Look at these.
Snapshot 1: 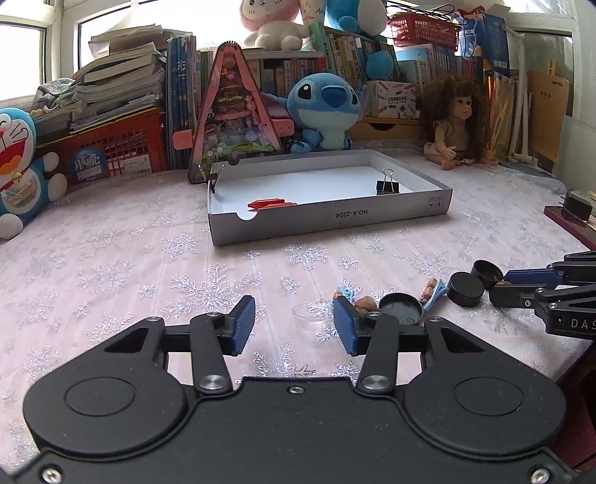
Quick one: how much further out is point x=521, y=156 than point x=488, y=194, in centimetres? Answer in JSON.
{"value_cm": 23.7}
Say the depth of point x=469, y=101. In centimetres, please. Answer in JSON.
{"value_cm": 52.0}
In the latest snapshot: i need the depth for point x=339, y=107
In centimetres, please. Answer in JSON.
{"value_cm": 47.6}
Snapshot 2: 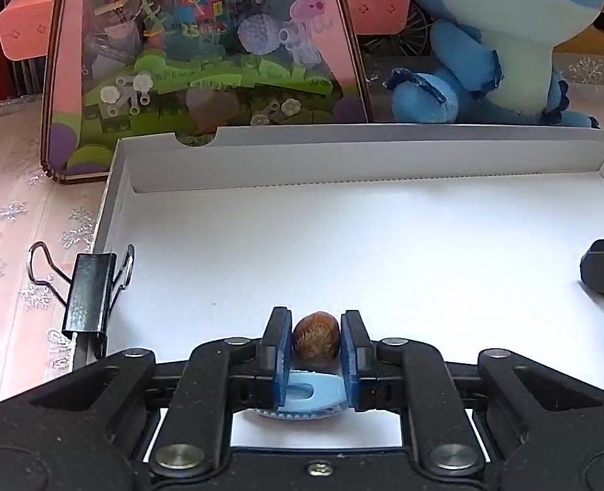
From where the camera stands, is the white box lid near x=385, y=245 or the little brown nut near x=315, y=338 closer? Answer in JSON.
{"value": "little brown nut"}
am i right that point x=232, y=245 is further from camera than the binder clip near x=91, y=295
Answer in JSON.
{"value": true}
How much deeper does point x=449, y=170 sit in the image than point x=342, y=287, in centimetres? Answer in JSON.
{"value_cm": 4.9}
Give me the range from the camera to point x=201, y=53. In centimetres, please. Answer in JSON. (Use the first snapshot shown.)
{"value_cm": 47.5}
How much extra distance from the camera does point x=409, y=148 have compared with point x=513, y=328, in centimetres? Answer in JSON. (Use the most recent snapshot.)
{"value_cm": 4.6}
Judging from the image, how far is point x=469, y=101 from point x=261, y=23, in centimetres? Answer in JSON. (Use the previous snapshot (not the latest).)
{"value_cm": 55.1}
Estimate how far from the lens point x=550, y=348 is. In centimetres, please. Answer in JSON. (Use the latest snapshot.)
{"value_cm": 18.2}
